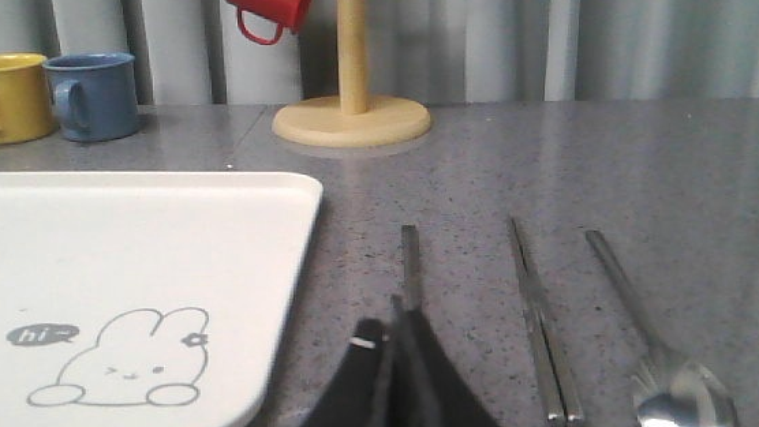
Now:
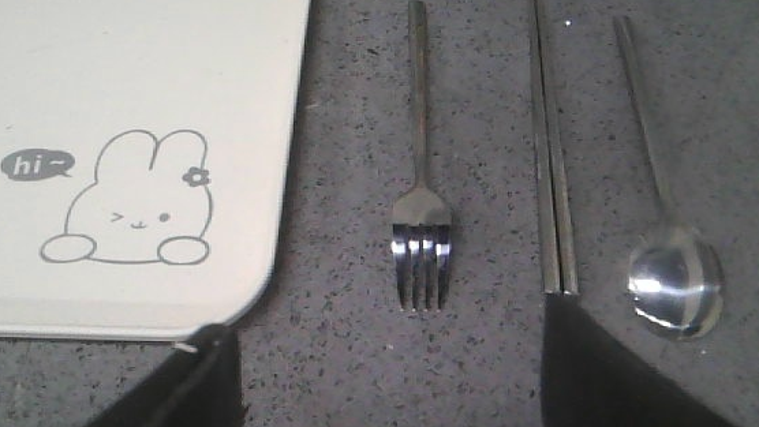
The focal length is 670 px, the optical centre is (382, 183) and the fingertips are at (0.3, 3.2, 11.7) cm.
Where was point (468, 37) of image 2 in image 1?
[456, 246]
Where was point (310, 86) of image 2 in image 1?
[310, 278]
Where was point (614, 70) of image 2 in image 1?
[593, 264]
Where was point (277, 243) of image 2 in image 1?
[268, 387]
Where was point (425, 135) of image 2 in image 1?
[418, 307]
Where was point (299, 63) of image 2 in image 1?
[300, 260]
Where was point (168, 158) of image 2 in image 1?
[170, 327]
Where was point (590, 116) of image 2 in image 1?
[575, 294]
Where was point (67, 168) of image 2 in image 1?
[71, 336]
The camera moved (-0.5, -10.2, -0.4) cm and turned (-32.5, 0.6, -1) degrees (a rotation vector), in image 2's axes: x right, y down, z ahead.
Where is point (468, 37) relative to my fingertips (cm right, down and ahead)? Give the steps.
In image 1: (456, 246)
Lens distortion: small
Corrected for the turn = (456, 246) rotated by (32.5, -0.6, 1) degrees = (459, -159)
Disparity in y = -159 − 37 = -196 px
Pixels from centre = -159 − 183 = -342 px
Depth = (focal length × move down − pixels from centre × move ahead) / disparity = (670 × (-10.2) − (-342) × (-0.4)) / (-196) = (-6834 − 136.8) / (-196) = -6970.8 / (-196) = 35.6 cm
Right of the camera = (x − centre x) × depth / focal length = (468 − 382) × 35.6 / 670 = 4.6 cm
Down from the camera = (y − centre y) × depth / focal length = (37 − 183) × 35.6 / 670 = -7.8 cm
From the fingertips = (right, down, depth) − fingertips = (4.6, -7.8, 35.6) − (0.3, 3.2, 11.7) = (4.3, -11.0, 23.9) cm
Between the fingers? no
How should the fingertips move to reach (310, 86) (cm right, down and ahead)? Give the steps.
In image 1: (310, 278)
Lens distortion: small
Corrected for the turn = (310, 278) rotated by (32.5, -0.6, 1) degrees = (298, -123)
Disparity in y = -123 − 86 = -209 px
Pixels from centre = -123 − 183 = -306 px
Depth = (focal length × move down − pixels from centre × move ahead) / disparity = (670 × (-10.2) − (-306) × (-0.4)) / (-209) = (-6834 − 122.4) / (-209) = -6956.4 / (-209) = 33.3 cm
Right of the camera = (x − centre x) × depth / focal length = (310 − 382) × 33.3 / 670 = -3.6 cm
Down from the camera = (y − centre y) × depth / focal length = (86 − 183) × 33.3 / 670 = -4.8 cm
From the fingertips = (right, down, depth) − fingertips = (-3.6, -4.8, 33.3) − (0.3, 3.2, 11.7) = (-3.9, -8.0, 21.6) cm
Between the fingers? no
